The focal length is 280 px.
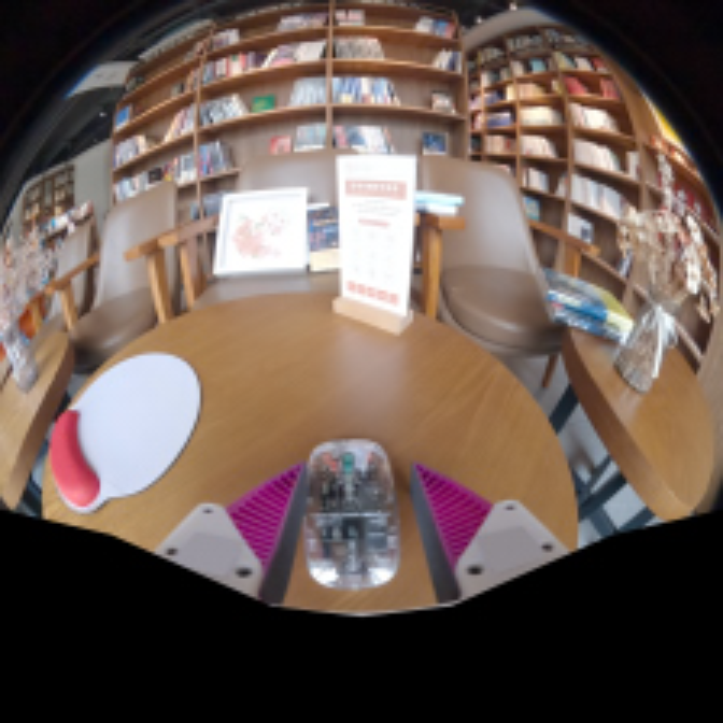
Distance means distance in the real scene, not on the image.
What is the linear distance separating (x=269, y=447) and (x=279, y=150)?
2080 mm

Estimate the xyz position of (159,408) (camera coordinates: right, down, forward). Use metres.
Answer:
(-0.221, 0.053, 0.247)

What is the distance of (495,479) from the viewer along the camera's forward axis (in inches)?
7.82

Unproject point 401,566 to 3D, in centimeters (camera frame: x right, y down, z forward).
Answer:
(2.7, 13.7, 14.9)

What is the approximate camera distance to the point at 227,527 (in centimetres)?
8.4

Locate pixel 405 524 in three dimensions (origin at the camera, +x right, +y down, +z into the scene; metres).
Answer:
(0.031, 0.116, 0.174)

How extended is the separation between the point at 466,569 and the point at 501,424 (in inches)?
8.19

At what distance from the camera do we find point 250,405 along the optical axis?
10.31 inches

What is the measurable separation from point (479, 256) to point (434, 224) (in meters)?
0.436

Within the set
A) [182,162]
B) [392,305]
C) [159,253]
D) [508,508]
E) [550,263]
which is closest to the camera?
[508,508]

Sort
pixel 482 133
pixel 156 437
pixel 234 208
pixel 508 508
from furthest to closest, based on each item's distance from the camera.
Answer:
1. pixel 482 133
2. pixel 234 208
3. pixel 156 437
4. pixel 508 508

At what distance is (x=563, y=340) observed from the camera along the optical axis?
16.26 inches

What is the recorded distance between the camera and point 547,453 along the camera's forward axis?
21.3cm

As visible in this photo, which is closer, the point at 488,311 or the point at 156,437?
the point at 156,437

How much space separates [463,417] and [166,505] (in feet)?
0.917

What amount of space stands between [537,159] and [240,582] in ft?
10.379

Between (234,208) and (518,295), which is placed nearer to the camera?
(518,295)

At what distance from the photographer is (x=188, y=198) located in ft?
5.230

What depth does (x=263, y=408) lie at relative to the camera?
0.259 meters

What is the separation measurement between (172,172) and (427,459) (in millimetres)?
2373

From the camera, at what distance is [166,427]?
228 millimetres

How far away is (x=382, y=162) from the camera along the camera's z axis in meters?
0.260

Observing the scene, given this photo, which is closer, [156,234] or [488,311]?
[488,311]
